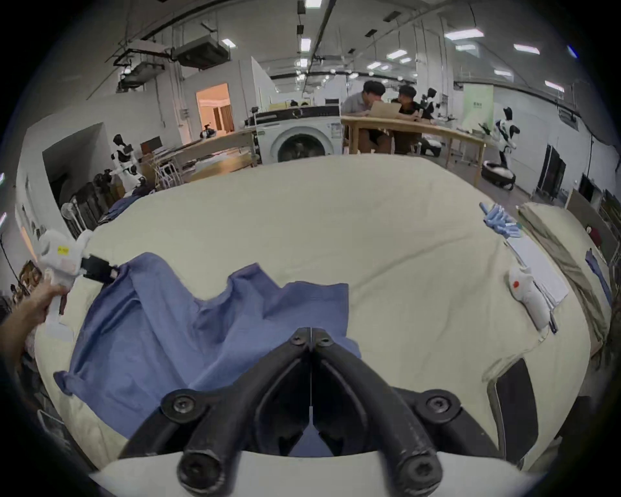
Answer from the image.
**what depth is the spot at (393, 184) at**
around 494 mm

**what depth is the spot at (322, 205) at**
around 416 mm

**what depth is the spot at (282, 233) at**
around 344 mm

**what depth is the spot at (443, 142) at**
around 3025 mm

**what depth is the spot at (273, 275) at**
around 265 mm

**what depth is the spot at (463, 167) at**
around 2635 mm

